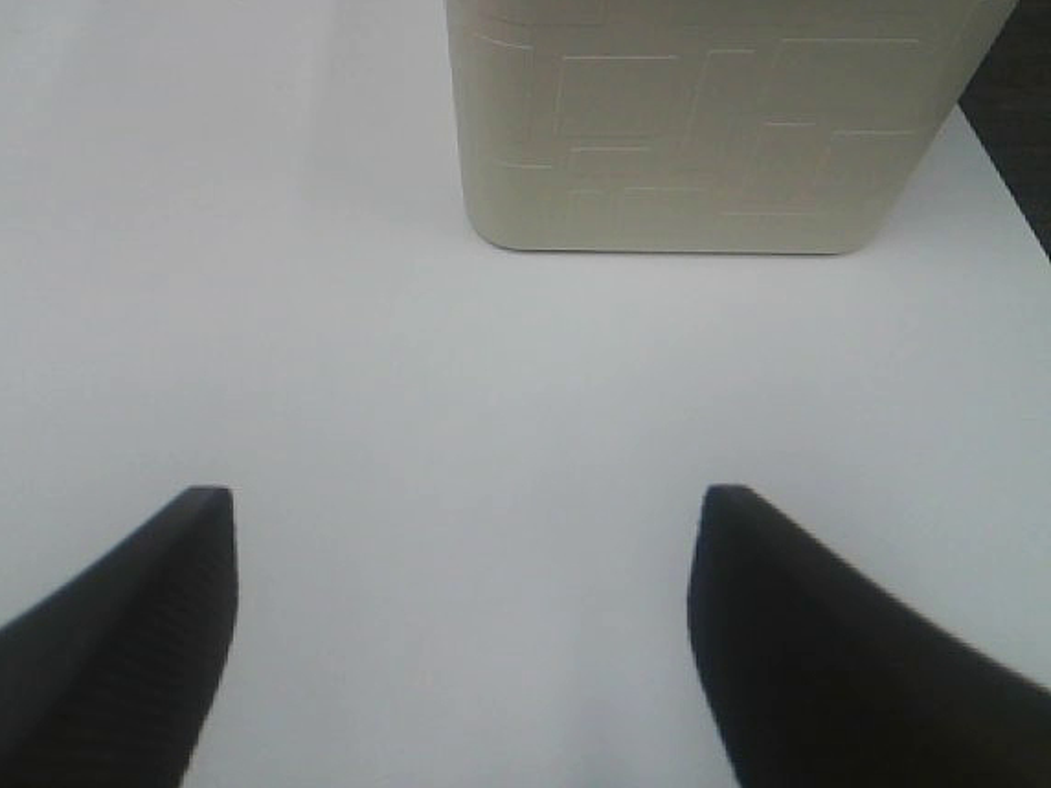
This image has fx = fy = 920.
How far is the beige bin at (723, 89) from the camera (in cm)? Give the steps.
Real size ~ 20.8 cm
Opposite edges: (452, 80), (969, 80)
Size in pixels = 969 - 452 = 517 px
Depth = focal length * real size / size in pixels = 920 * 20.8 / 517 = 37.0 cm
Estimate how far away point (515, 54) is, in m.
0.364
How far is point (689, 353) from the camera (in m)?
0.438
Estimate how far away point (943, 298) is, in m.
0.460
